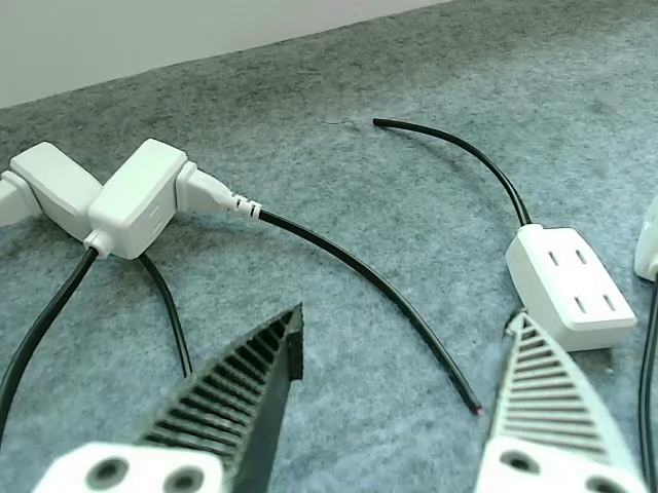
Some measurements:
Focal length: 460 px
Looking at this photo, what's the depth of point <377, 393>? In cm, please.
Roughly 17.0 cm.
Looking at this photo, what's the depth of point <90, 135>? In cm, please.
Roughly 28.1 cm.
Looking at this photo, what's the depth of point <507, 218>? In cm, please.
Roughly 23.1 cm.
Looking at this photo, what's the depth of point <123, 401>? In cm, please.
Roughly 16.9 cm.
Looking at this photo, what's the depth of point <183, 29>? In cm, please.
Roughly 33.0 cm.
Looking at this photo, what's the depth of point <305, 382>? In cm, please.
Roughly 17.3 cm.
